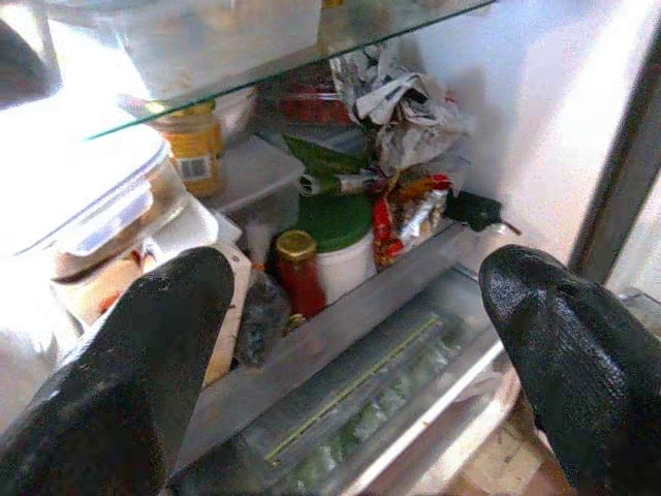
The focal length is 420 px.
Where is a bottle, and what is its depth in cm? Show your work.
Position in the image: (294, 245)
Edges: (281, 277), (317, 271)
Size in the image = sqrt((317 - 281)**2 + (277 - 271)**2) = 36 px
Physical size ~ 3.8 cm
Distance from the camera = focal length * physical size / size in the image = 420 * 3.8 / 36 = 44.3 cm
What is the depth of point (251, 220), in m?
0.40
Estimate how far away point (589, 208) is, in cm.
43.7
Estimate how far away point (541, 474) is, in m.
0.73
